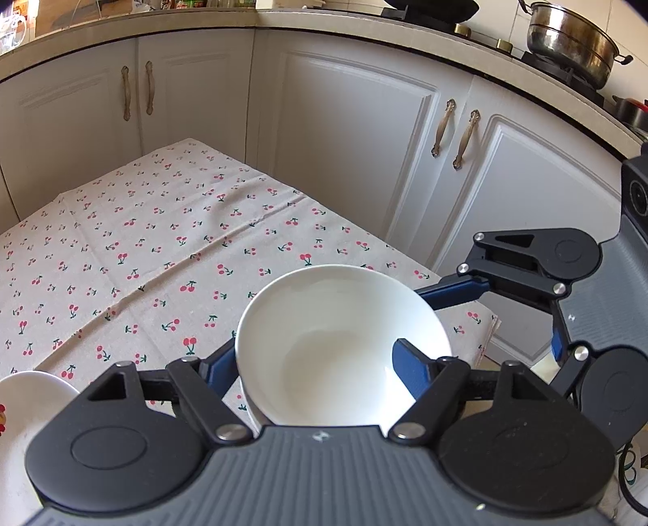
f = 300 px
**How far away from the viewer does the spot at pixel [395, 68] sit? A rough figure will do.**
Close to 55 cm.

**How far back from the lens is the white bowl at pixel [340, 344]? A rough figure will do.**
It's about 18 cm away.

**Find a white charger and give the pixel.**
I can't tell, because I don't see any white charger.

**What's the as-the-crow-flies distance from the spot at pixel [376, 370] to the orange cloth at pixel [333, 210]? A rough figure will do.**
No orange cloth in view, so I can't say.

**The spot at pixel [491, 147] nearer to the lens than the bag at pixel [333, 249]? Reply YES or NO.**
I can't see the bag here.

